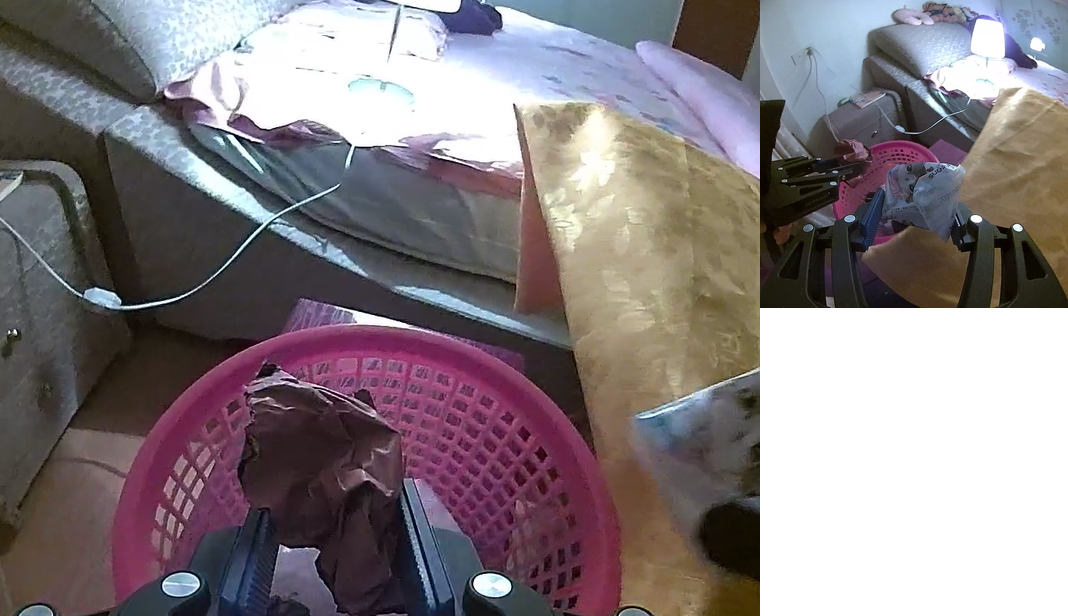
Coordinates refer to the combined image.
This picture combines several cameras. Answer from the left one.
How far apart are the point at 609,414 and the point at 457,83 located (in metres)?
0.789

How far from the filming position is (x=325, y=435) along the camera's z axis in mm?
103

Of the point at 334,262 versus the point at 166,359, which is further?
the point at 166,359

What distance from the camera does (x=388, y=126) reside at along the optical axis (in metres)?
0.680

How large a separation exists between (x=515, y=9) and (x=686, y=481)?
3692 millimetres

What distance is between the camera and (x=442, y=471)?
26.1 centimetres

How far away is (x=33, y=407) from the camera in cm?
61.0

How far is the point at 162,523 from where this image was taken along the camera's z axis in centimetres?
17.9

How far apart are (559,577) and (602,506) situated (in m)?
0.040

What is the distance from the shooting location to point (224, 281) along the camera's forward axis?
2.440 feet

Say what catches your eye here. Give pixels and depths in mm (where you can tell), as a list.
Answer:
- wrapper (755, 438)
- bed (411, 118): 700 mm
- white cable (176, 299)
- crumpled dark maroon paper (325, 477): 99 mm
- pink basket (529, 454): 221 mm

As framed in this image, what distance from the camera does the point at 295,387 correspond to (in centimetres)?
10.5

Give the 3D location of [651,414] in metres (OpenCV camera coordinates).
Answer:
(0.074, 0.026, 0.114)

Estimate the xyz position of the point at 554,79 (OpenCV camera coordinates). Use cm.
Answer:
(41.4, -54.8, 99.5)

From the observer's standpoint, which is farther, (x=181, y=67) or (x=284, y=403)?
(x=181, y=67)

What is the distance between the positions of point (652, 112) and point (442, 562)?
4.136ft

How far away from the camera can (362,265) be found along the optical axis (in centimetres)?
69.2

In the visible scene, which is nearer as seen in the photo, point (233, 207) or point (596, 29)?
point (233, 207)
